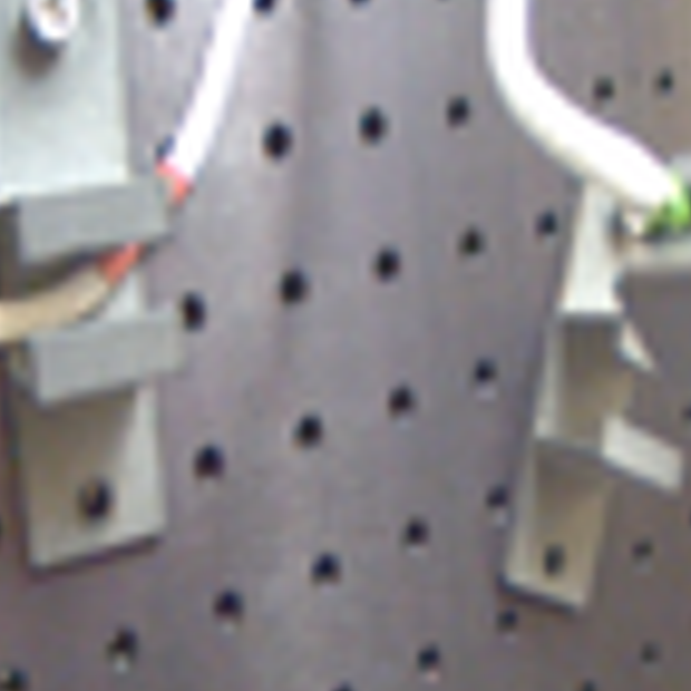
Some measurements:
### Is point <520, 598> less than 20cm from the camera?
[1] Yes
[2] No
2

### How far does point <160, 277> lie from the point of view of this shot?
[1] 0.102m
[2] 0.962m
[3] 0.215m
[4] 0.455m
3

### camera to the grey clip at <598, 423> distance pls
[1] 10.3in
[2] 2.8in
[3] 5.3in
1

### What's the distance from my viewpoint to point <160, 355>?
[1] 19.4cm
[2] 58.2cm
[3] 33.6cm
1

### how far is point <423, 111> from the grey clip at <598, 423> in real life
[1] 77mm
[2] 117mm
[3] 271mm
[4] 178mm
1

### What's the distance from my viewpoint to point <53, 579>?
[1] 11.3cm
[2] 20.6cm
2

